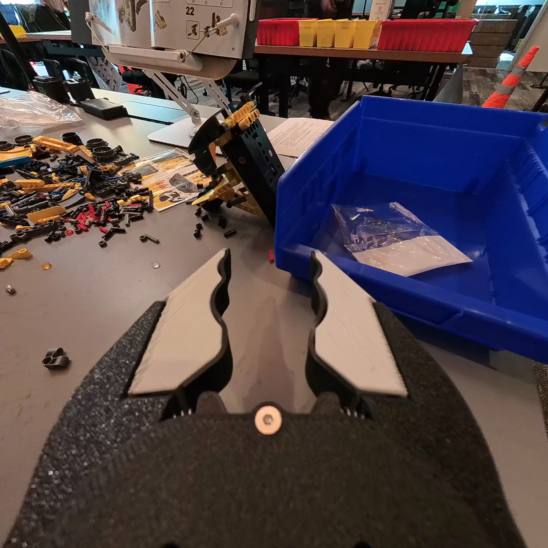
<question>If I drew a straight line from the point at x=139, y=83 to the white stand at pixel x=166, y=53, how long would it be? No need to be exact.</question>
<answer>Straight line: 2781 mm.</answer>
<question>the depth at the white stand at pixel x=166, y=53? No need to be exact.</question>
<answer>I'd estimate 330 mm.</answer>
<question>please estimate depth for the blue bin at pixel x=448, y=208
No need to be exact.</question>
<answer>Estimated at 316 mm.</answer>
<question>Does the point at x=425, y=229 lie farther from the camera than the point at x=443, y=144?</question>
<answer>No.</answer>
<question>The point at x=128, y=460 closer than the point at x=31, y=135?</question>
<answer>Yes.</answer>
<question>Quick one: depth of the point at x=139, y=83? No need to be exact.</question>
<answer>The point at x=139, y=83 sits about 2289 mm away.</answer>
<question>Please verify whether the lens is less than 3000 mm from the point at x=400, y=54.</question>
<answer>Yes.</answer>
